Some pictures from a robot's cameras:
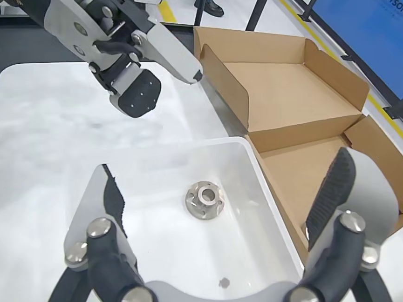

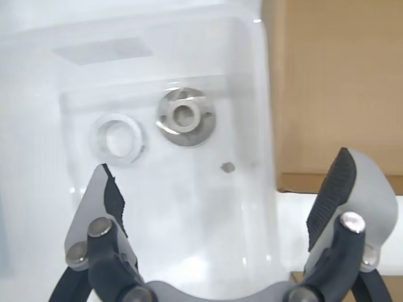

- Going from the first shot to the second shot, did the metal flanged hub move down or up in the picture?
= up
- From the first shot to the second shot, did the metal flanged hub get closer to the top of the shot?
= yes
